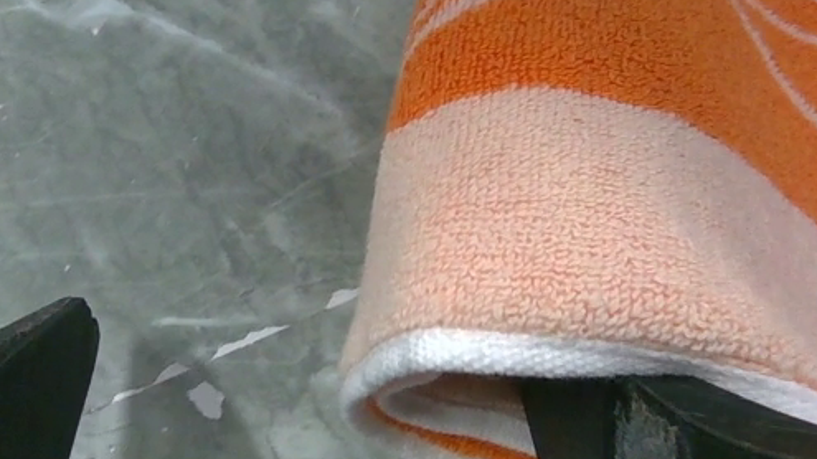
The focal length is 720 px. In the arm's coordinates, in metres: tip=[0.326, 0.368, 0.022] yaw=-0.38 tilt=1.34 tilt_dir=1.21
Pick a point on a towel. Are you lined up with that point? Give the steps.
Towel: at (698, 179)
Spot straight below the gripper: (309, 340)
Error right in the picture: about 0.071 m
Error up in the picture: about 0.011 m
Picture right, in the arm's axes = (cos(yaw), sin(yaw)) = (cos(-0.38), sin(-0.38)) = (0.929, -0.371)
Picture up, in the arm's axes = (-sin(yaw), cos(yaw)) = (0.371, 0.929)
Move = error right * picture right + error up * picture up = 0.071 * (0.929, -0.371) + 0.011 * (0.371, 0.929) = (0.070, -0.016) m
Target = tip + move = (0.326, 0.368) + (0.070, -0.016) = (0.396, 0.352) m
Distance to move = sqrt(0.070^2 + (-0.016)^2) = 0.072 m
Lined up (within 0.02 m)? 0.072 >= 0.02, so no
